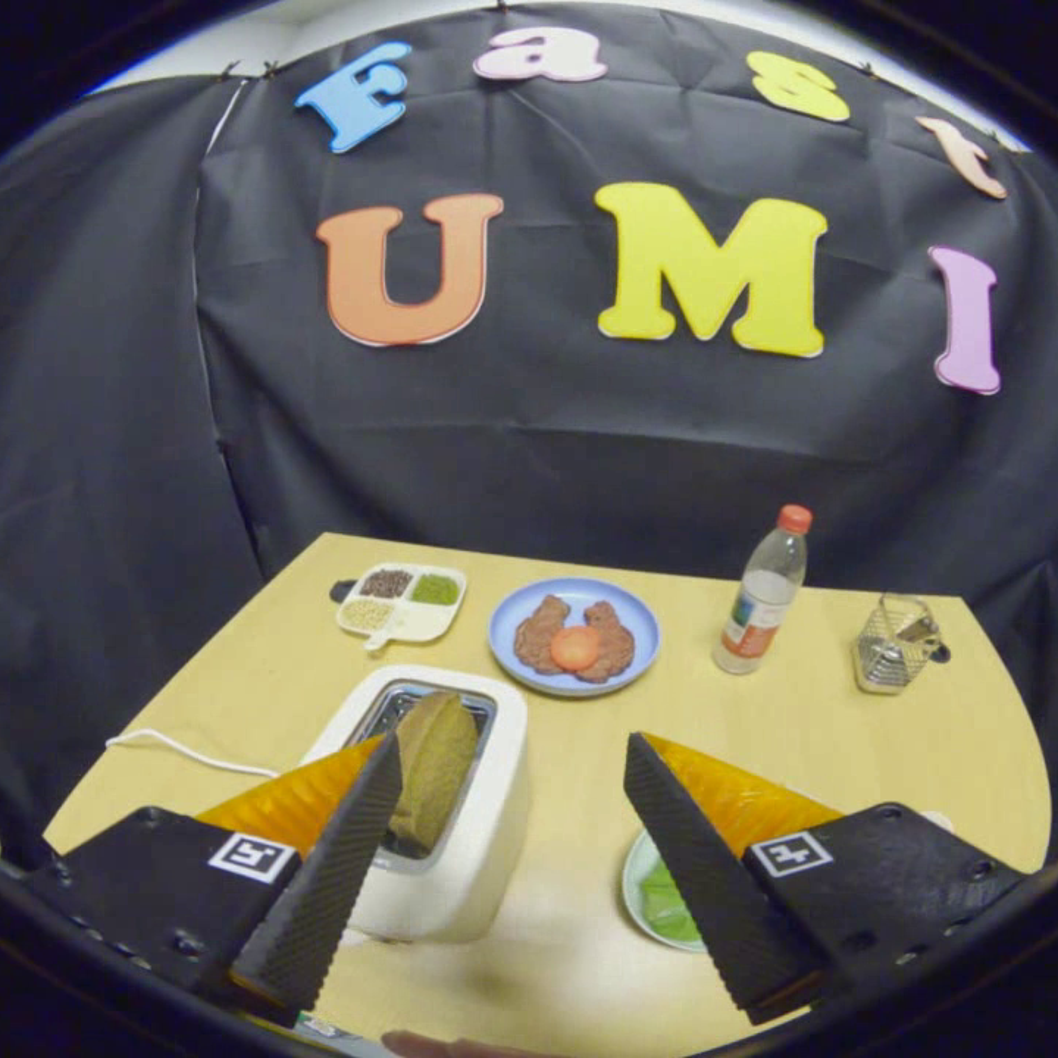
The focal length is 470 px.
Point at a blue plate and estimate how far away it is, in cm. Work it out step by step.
Pixel: (579, 589)
Opposite edges: (490, 637), (660, 637)
Apparent size = 660 − 490 = 170 px
True size ≈ 20.7 cm
Distance = focal length × true size ÷ apparent size = 470 × 20.7 ÷ 170 = 57.2 cm
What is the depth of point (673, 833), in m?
0.093
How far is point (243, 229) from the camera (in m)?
0.546
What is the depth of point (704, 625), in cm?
59.0
